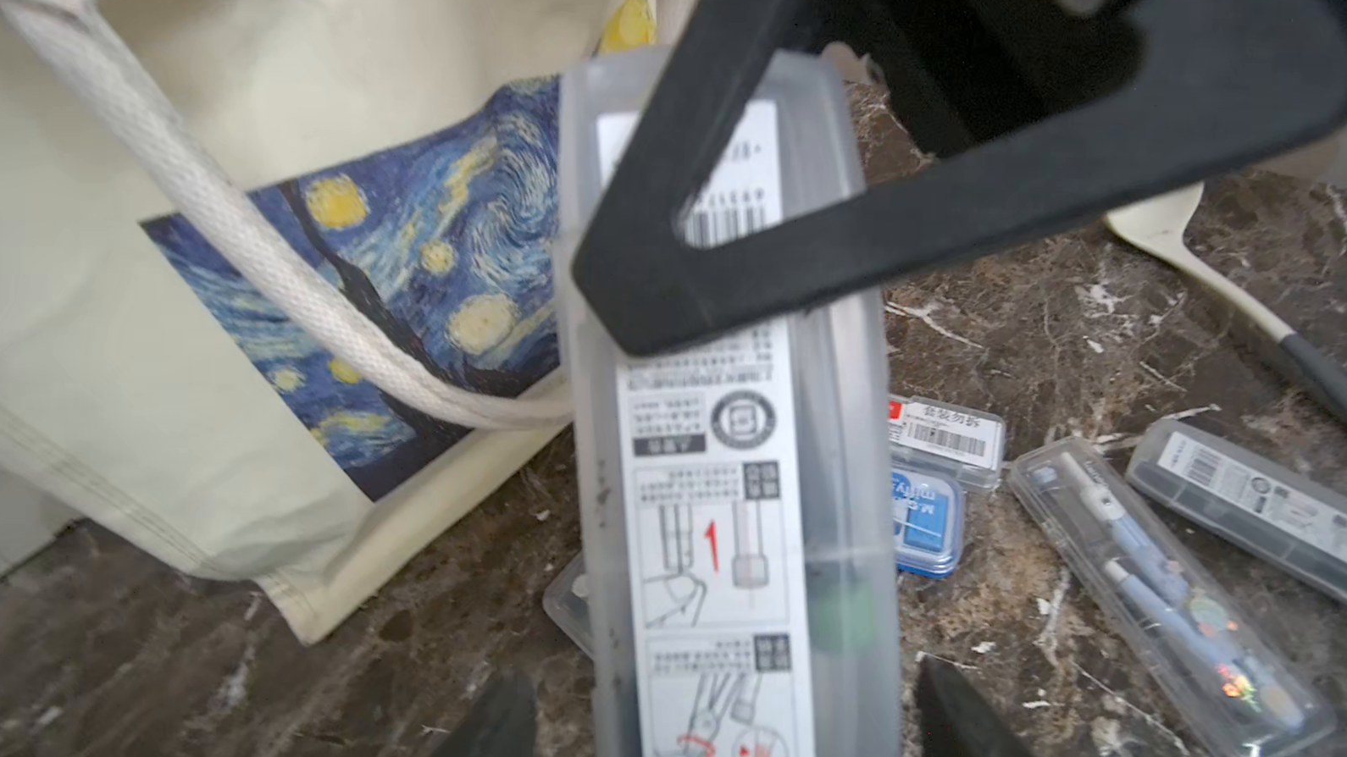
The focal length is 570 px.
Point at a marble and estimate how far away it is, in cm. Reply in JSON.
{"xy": [140, 741], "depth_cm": 26.9}
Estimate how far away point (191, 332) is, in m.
0.183
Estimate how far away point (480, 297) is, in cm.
23.7
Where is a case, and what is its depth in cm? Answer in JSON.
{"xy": [1252, 709], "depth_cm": 21.9}
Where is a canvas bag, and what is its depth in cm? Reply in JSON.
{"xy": [331, 10], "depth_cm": 16.1}
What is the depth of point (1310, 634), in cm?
24.7
